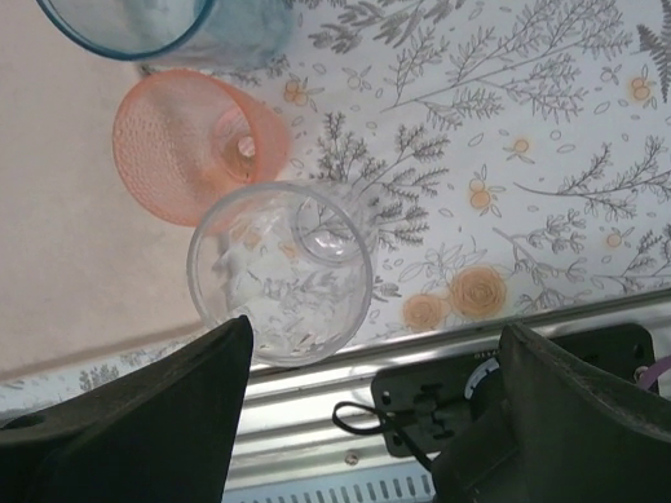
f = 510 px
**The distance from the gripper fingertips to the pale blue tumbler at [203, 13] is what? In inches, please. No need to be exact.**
6

